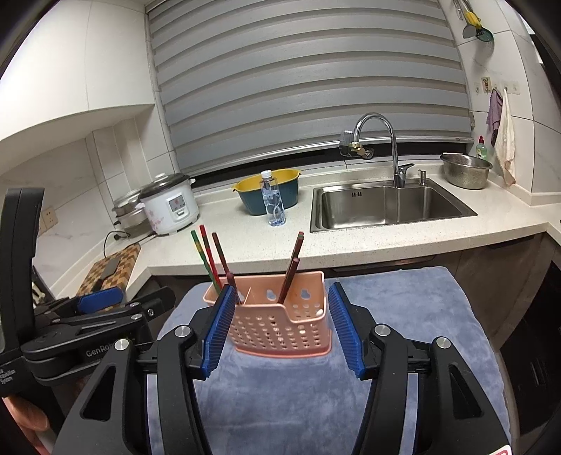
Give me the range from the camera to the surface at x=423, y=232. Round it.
around 19 in
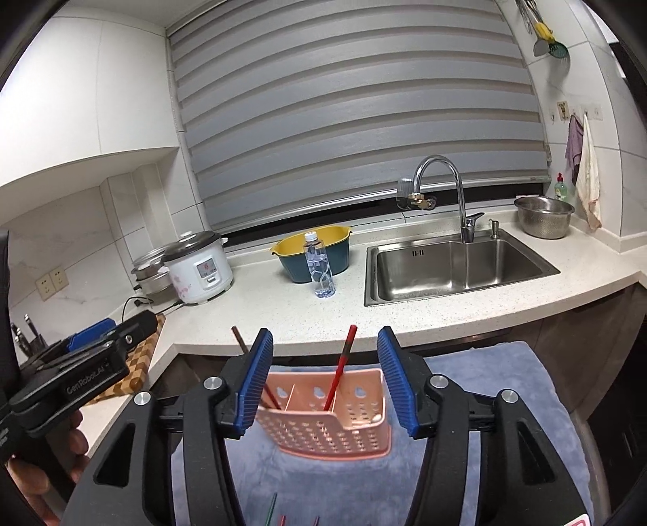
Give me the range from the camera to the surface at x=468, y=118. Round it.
around 30 in
